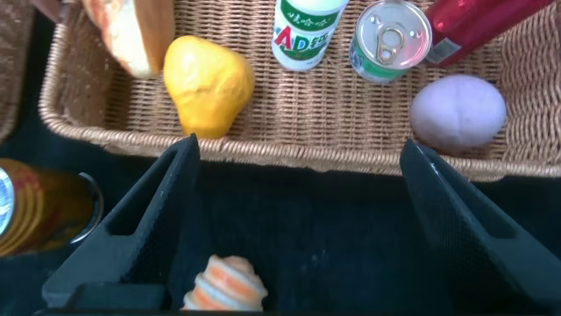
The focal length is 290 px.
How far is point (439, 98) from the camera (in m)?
0.233
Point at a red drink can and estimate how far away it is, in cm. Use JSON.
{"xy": [468, 21], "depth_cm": 22.0}
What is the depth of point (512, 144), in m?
0.264
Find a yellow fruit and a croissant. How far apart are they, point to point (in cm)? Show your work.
Yellow fruit: pixel (209, 77), depth ≈ 20.6 cm
Croissant: pixel (229, 290), depth ≈ 21.9 cm
Difference across the image ≈ 16.0 cm
Depth difference = 21.9 - 20.6 = 1.3 cm
Distance = sqrt(difference across the image^2 + depth difference^2) = sqrt(16.0^2 + 1.3^2) = 16.1 cm
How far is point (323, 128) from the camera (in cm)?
27.1
